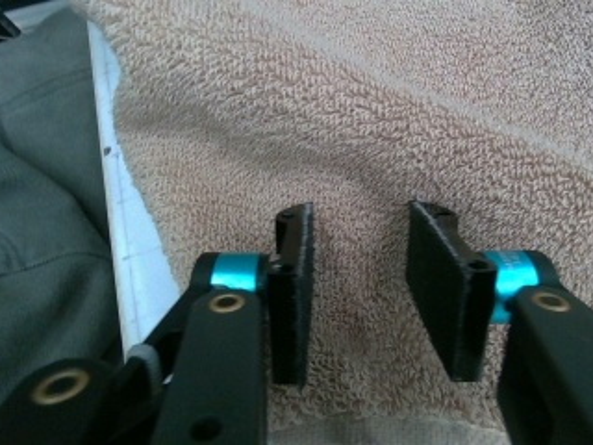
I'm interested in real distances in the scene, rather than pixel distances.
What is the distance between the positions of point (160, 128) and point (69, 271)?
4.35 inches

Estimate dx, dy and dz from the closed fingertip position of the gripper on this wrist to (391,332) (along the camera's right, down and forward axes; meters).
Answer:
(0.011, 0.024, -0.001)

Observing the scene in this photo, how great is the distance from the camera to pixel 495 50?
15.3cm

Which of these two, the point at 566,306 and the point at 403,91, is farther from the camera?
the point at 403,91

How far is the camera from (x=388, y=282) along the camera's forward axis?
117 millimetres

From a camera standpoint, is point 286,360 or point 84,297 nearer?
point 286,360

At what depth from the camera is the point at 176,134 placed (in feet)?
0.494

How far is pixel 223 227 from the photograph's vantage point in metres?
0.132

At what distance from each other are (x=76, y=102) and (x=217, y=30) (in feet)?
0.555

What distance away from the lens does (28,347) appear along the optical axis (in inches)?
7.65

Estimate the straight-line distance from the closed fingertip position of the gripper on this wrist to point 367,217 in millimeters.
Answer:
18

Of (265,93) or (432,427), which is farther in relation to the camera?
(265,93)

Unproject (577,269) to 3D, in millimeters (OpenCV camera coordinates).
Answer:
(81, 14, 110)

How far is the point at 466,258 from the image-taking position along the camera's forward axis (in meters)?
0.076

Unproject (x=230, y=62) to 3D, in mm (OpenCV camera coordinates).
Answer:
(-20, -50, 126)

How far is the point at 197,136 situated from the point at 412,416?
11.4 cm

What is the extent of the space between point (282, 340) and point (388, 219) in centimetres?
6.1

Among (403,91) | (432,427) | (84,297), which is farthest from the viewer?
(84,297)

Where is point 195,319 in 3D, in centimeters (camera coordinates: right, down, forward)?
(-1.6, 1.6, 6.6)

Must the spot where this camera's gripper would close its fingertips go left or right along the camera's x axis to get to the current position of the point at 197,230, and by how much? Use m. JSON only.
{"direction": "left", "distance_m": 0.048}

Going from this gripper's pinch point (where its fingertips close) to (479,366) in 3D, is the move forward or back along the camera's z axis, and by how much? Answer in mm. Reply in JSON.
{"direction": "back", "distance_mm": 34}

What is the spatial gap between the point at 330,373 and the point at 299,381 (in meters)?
0.028

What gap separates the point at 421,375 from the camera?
0.104 meters

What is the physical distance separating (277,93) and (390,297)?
0.071 m

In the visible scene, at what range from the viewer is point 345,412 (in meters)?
0.104

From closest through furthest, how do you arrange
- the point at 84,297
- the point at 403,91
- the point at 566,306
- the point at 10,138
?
the point at 566,306 → the point at 403,91 → the point at 84,297 → the point at 10,138

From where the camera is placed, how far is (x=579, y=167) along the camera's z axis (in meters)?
0.113
